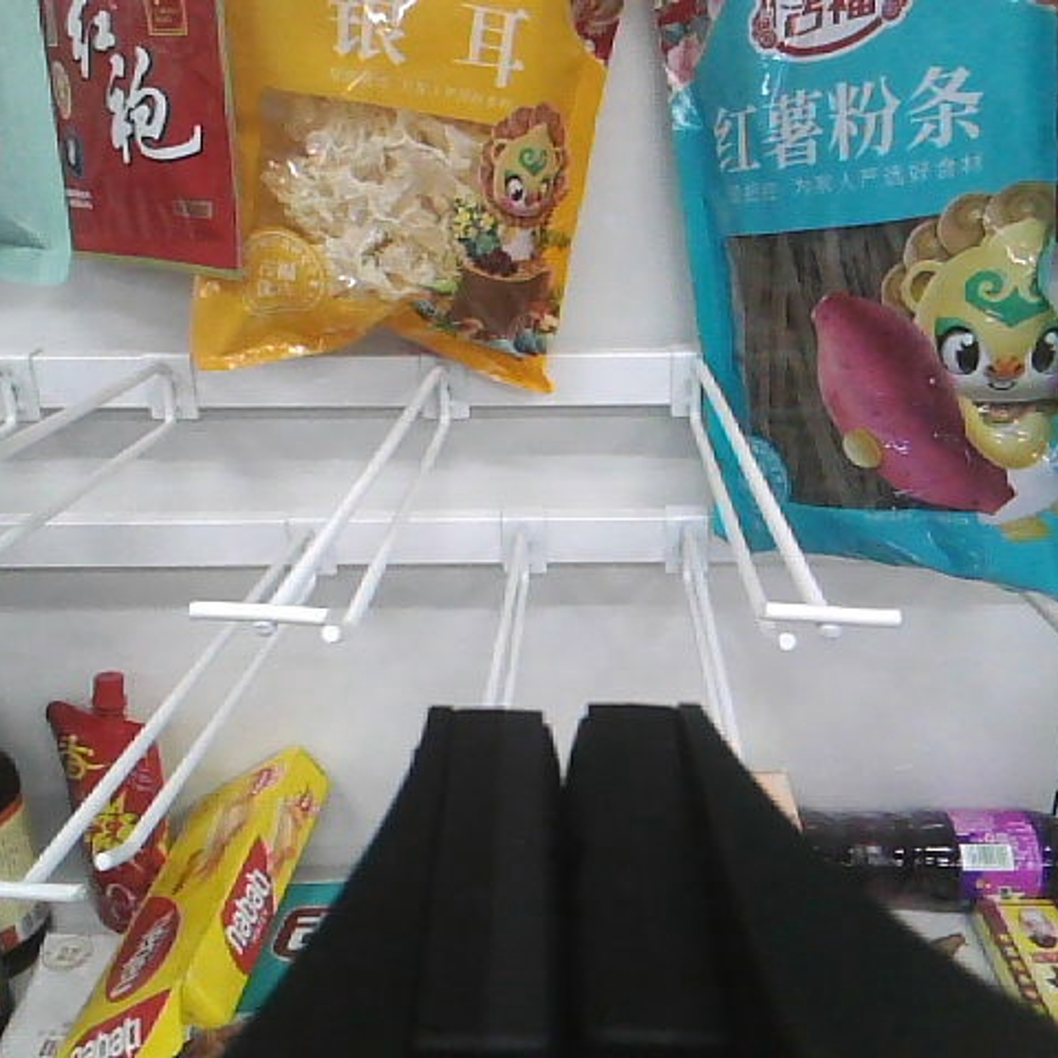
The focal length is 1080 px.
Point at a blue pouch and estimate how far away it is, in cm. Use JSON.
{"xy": [865, 142], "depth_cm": 46.9}
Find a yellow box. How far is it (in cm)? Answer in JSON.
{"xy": [179, 968], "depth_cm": 54.7}
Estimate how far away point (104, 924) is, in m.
0.701
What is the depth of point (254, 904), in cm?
59.6
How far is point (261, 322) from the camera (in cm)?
52.1
